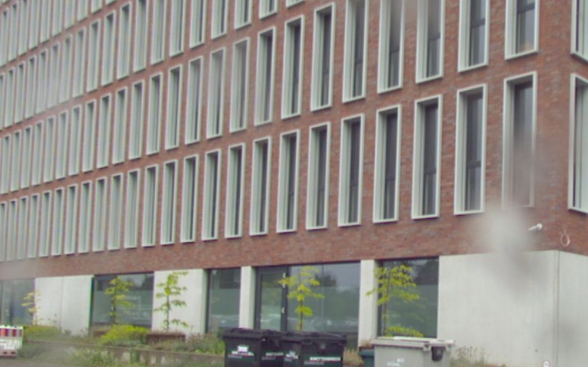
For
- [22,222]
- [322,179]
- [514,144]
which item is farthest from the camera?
[22,222]

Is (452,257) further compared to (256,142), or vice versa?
(256,142)

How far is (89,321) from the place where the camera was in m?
31.8

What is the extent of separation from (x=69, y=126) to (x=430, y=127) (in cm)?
2118

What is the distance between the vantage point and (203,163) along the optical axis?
26.7 metres

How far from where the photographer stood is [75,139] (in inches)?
1382

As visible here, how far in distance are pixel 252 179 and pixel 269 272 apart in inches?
123

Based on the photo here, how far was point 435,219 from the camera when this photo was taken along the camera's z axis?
745 inches

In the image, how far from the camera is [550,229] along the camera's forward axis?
1569 cm

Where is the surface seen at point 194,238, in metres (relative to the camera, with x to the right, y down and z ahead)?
(-3.45, 1.91, 27.15)

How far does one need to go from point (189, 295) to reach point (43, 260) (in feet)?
41.8

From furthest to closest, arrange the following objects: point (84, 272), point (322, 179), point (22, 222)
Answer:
point (22, 222)
point (84, 272)
point (322, 179)

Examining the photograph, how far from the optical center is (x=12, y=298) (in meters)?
38.9

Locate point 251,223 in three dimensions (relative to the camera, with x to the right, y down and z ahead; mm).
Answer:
(-1284, 1246, 23952)

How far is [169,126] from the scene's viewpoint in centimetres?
2879

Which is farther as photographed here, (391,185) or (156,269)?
(156,269)

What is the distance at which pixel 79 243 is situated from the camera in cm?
3344

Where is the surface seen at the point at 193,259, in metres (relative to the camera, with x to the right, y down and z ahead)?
(-3.41, 2.57, 26.40)

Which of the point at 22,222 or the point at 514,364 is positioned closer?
the point at 514,364

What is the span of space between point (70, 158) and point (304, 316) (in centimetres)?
2000

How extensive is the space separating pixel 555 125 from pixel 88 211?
22749 millimetres

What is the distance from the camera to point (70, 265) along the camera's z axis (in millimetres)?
33967

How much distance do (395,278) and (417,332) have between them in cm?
231
